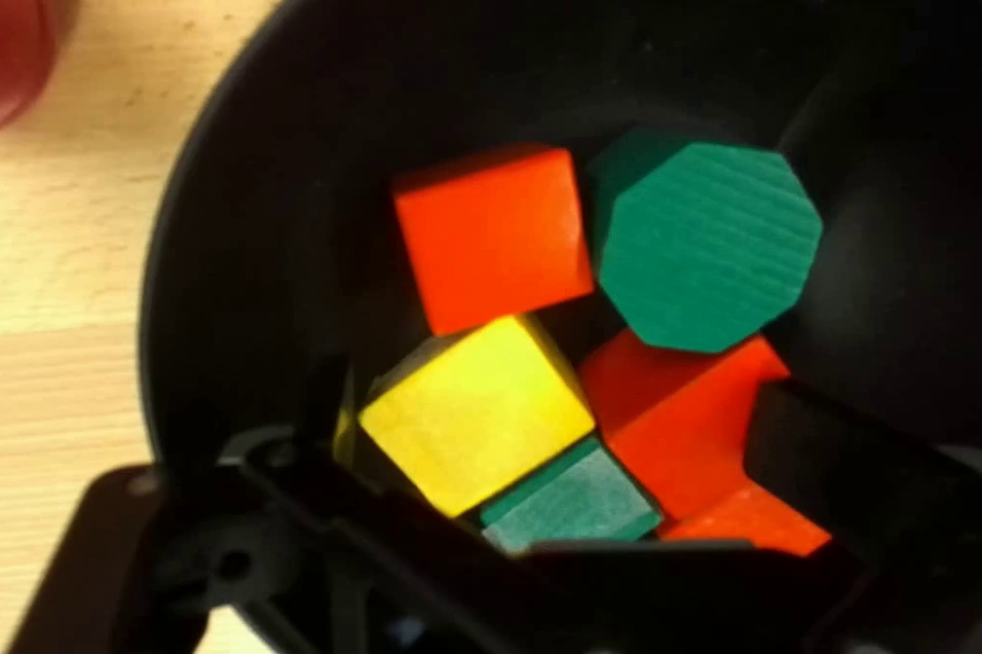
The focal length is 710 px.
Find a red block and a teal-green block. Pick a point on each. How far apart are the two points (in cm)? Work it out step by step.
Red block: at (491, 222), depth ≈ 13.9 cm
Teal-green block: at (707, 225), depth ≈ 13.8 cm
Gap across the image ≈ 4.2 cm
Depth gap = 13.9 - 13.8 = 0.1 cm
Distance = sqrt(gap across the image^2 + depth gap^2) = sqrt(4.2^2 + 0.1^2) = 4.2 cm
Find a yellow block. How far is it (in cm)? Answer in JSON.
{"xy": [482, 415], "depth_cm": 15.5}
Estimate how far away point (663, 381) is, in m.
0.155
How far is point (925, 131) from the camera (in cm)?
14.4
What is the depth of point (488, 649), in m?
0.073
